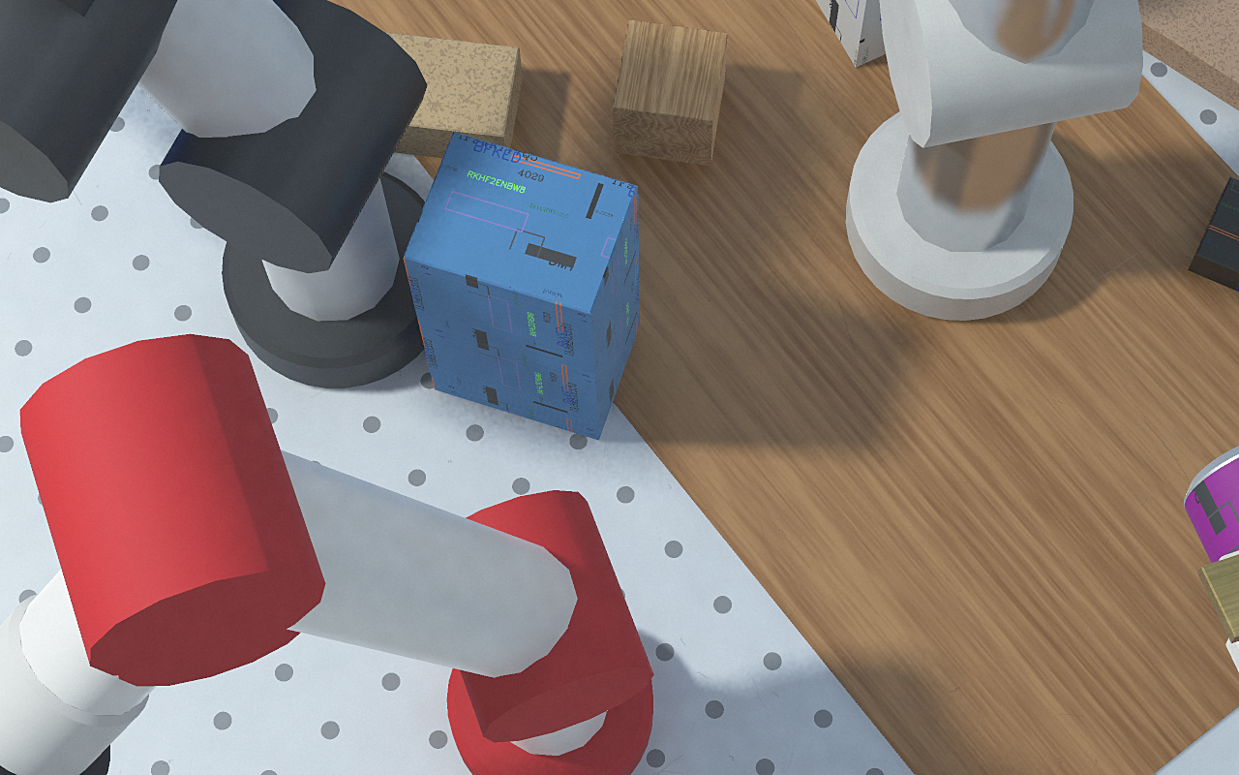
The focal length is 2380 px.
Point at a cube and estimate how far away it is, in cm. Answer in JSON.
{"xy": [669, 92], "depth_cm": 119.7}
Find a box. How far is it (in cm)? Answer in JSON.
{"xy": [527, 284], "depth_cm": 103.9}
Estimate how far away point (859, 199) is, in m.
1.192
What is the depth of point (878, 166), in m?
1.198
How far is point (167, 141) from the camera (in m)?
1.249
